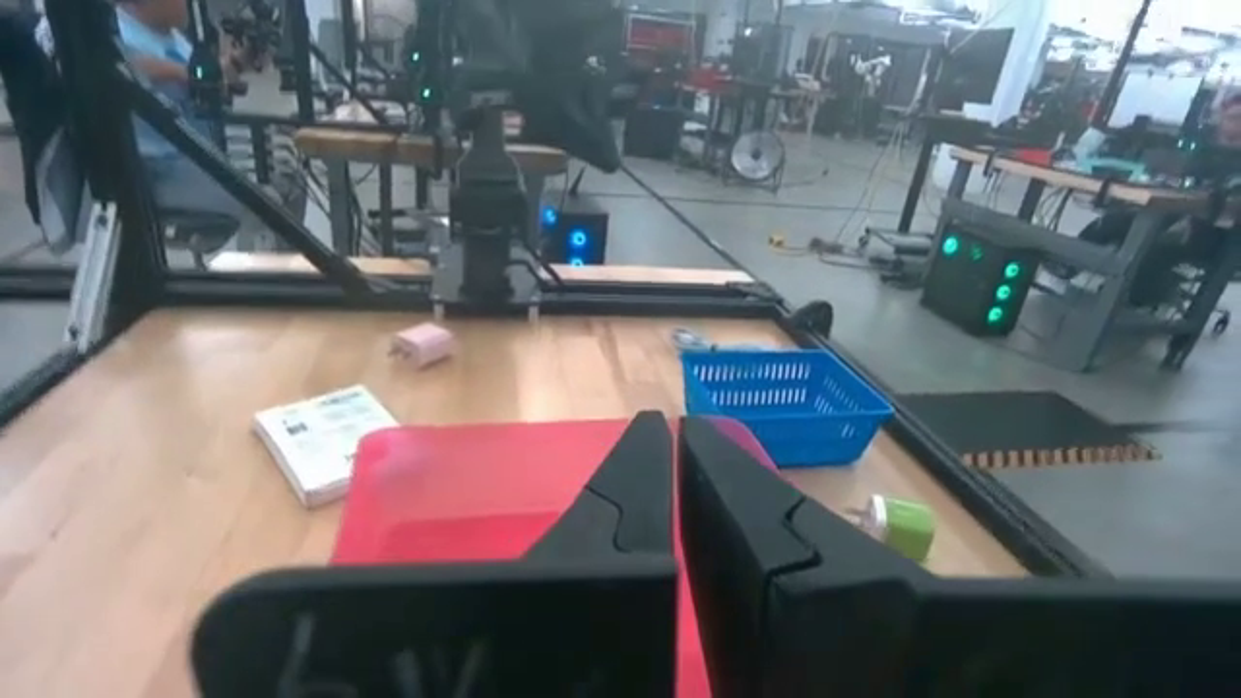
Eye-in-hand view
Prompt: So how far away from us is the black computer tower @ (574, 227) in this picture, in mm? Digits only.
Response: 2829

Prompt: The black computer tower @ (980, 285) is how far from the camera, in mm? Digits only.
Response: 3333

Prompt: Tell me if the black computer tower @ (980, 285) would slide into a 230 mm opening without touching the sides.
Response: Nope

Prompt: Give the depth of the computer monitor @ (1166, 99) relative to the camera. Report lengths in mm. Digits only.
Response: 3286

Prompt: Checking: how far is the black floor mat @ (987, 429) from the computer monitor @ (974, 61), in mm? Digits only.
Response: 2658

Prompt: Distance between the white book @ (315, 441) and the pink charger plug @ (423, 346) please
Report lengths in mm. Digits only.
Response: 162

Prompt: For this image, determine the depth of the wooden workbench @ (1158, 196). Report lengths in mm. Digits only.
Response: 2730

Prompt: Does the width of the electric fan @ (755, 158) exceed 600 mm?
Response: Nope

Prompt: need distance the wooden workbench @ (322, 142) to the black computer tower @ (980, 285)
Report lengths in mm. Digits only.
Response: 3176

